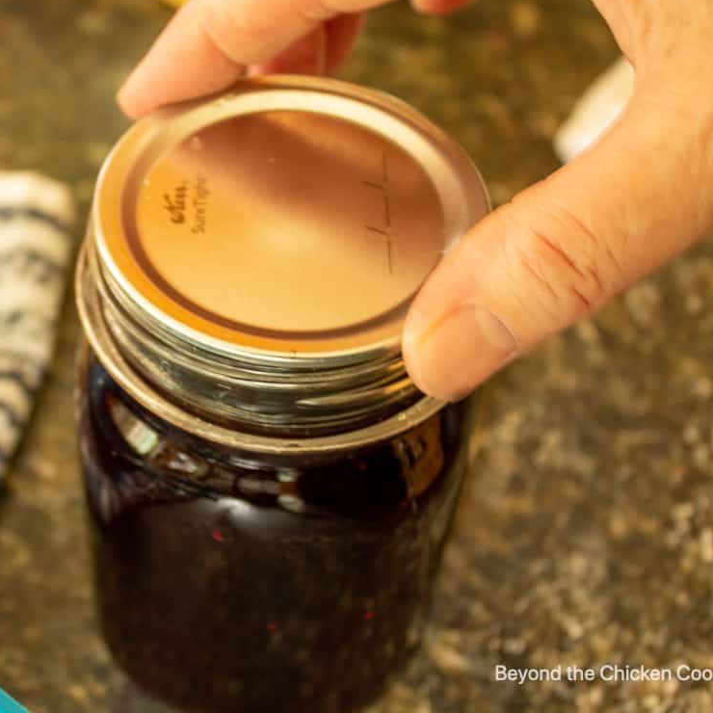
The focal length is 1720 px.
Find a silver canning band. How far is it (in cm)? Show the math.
Position in the image: (242, 386)
Edge pixels: (89, 341), (405, 431)
Apparent size = √((405 − 89)² + (431 − 341)²) = 329 px
True size ≈ 6.1 cm
Depth = focal length × true size ÷ apparent size = 1720 × 6.1 ÷ 329 = 31.9 cm
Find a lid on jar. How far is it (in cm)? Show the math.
Position in the image: (277, 247)
Edge pixels: (93, 340), (462, 152)
Apparent size = √((462 − 93)² + (340 − 152)²) = 414 px
True size ≈ 7.8 cm
Depth = focal length × true size ÷ apparent size = 1720 × 7.8 ÷ 414 = 32.4 cm
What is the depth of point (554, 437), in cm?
43.7
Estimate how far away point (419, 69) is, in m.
0.530
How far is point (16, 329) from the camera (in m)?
0.453
